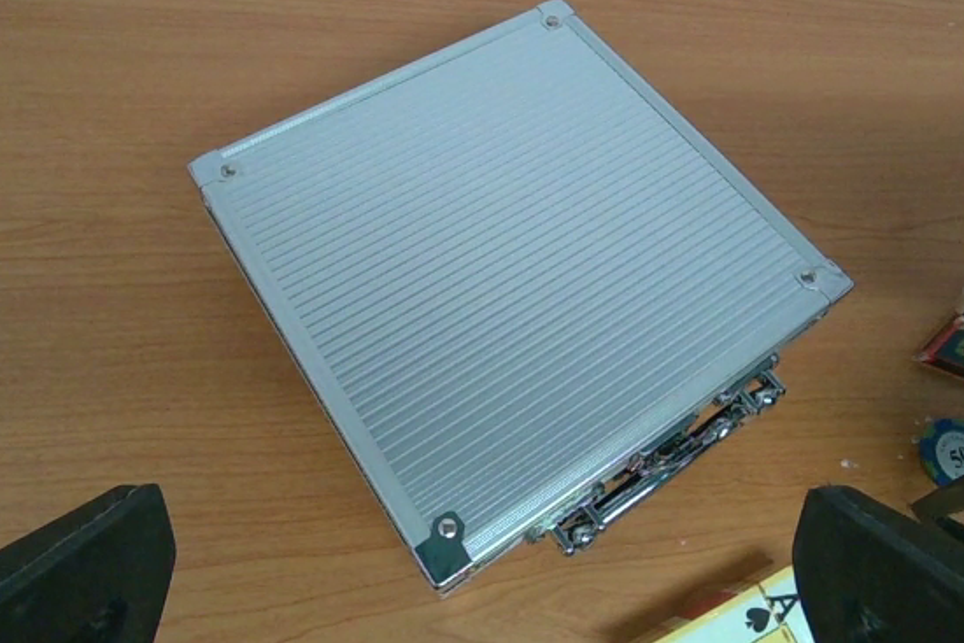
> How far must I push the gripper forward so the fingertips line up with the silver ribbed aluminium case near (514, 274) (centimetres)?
17.5 cm
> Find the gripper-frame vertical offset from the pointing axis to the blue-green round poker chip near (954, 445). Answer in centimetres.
14.7 cm down
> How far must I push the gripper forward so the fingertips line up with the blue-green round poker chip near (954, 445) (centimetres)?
20.4 cm
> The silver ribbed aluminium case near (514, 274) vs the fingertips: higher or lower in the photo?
Higher
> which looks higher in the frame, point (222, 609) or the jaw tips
The jaw tips
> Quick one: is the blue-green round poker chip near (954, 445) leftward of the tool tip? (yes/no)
No
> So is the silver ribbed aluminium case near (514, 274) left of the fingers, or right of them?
Right
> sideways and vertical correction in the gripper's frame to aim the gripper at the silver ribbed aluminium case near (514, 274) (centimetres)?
1.2 cm right, 4.0 cm down
